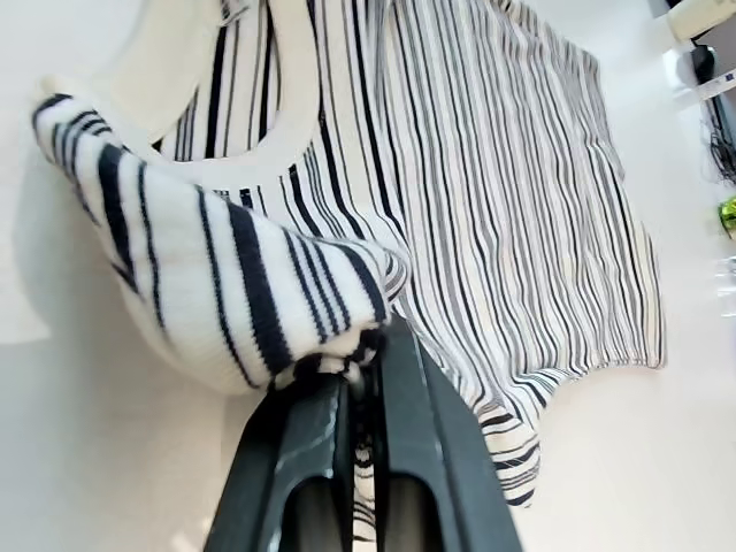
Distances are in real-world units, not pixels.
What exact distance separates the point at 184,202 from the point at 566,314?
0.238m

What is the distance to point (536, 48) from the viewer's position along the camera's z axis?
285 mm

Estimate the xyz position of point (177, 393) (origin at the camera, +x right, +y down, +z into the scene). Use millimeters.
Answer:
(-56, 29, 104)

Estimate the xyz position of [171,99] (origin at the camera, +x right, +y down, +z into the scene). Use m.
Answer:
(-0.061, -0.062, 0.110)

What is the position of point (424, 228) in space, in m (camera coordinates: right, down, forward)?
(0.028, -0.032, 0.165)

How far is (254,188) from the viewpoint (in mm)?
117

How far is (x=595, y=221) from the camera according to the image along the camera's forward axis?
287 mm

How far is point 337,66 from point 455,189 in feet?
0.269

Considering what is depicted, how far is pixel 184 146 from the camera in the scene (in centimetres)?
10.9

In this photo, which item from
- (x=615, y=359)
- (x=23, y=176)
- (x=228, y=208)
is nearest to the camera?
(x=228, y=208)

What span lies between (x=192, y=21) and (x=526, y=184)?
203 millimetres

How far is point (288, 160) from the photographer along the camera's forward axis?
0.127m

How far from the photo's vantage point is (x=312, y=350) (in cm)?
6.1

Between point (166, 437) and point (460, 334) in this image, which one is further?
point (460, 334)

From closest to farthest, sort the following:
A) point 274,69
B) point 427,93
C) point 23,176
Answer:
point 23,176 < point 274,69 < point 427,93

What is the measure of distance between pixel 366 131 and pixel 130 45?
8.6cm

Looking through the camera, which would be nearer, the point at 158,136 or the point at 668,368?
the point at 158,136

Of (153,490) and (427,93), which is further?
(427,93)

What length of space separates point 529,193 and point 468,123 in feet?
0.215

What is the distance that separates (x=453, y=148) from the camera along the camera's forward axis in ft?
0.629

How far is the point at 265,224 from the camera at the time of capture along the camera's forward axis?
65 millimetres

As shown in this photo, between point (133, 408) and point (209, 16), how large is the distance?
0.131 meters

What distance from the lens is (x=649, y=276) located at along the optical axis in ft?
1.086
